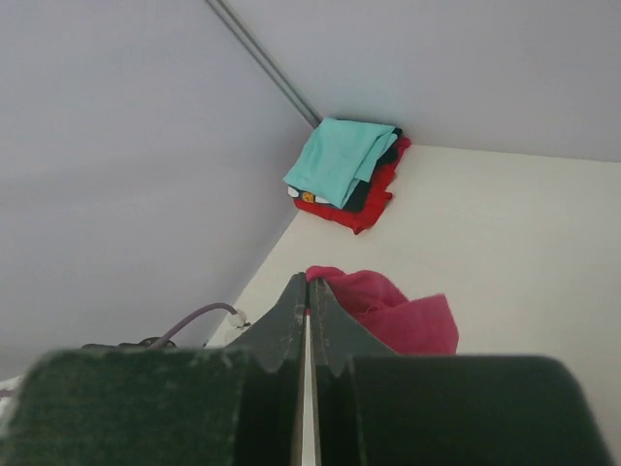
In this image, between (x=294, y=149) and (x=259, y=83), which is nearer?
(x=259, y=83)

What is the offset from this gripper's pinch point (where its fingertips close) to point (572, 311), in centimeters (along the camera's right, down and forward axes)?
(34.4, 7.8, 34.2)

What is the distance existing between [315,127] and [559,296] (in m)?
0.727

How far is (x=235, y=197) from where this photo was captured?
3.145 ft

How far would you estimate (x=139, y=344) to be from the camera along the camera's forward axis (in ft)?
2.870

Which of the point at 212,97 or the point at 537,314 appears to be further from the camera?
the point at 212,97

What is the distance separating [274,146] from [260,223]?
8.20 inches

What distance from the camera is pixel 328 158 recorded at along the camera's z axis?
2.841ft

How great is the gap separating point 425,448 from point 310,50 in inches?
33.25

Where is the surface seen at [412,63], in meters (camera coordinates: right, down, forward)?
(0.170, -0.293, 0.631)

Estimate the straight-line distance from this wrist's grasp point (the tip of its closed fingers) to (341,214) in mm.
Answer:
697

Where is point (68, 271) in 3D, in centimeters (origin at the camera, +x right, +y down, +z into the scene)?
(-50.1, 6.9, 77.3)

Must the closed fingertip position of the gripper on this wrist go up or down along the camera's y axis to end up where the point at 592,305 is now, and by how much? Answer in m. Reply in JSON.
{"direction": "down", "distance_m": 0.069}

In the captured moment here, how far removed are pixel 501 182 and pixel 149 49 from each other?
0.722m

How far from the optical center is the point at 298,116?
100.3 cm

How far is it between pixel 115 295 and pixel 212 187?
327mm

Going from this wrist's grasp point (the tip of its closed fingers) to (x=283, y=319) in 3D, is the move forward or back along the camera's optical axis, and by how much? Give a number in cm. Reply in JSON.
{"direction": "back", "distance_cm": 5.3}

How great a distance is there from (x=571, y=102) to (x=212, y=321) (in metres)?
0.896

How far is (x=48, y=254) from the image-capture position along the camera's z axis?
2.440 feet

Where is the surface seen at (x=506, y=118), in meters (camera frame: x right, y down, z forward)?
(0.319, -0.195, 0.614)

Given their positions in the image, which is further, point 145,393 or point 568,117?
point 568,117

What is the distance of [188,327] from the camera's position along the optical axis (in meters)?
0.977

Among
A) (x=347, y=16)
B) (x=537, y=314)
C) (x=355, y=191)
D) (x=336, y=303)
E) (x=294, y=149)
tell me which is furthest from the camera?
(x=294, y=149)

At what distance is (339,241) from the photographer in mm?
837

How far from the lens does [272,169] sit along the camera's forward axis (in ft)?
3.277

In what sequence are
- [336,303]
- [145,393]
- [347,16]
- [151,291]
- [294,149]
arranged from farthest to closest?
[294,149] > [151,291] > [347,16] > [336,303] > [145,393]

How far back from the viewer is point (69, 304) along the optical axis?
2.597ft
